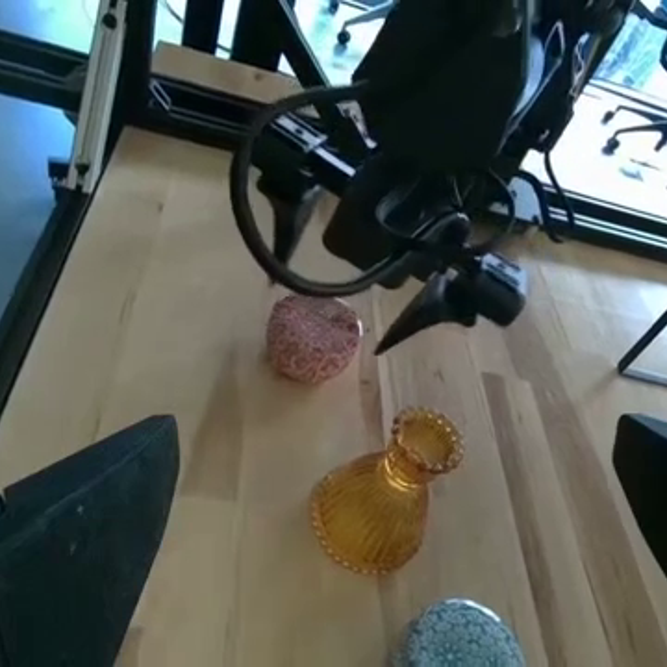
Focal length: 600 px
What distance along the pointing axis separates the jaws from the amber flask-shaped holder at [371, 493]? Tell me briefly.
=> Estimated 0.181 meters.
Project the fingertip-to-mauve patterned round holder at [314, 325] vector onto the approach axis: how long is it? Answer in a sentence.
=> The mauve patterned round holder at [314, 325] is 0.278 meters ahead.
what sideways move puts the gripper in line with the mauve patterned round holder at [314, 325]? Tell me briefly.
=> Close to 0.036 meters left.
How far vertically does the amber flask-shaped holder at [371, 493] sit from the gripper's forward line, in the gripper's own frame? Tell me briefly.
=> Just 0.141 meters down.
